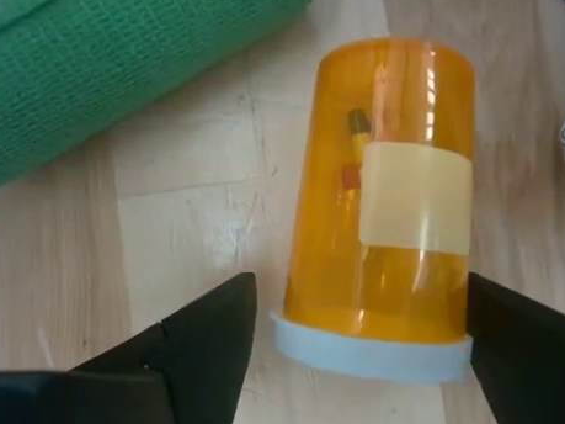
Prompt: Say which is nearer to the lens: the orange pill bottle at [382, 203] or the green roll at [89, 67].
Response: orange pill bottle

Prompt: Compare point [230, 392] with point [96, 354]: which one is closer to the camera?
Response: point [230, 392]

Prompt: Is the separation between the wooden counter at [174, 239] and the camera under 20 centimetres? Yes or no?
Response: Yes.

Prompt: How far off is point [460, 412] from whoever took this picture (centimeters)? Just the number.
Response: 11.1

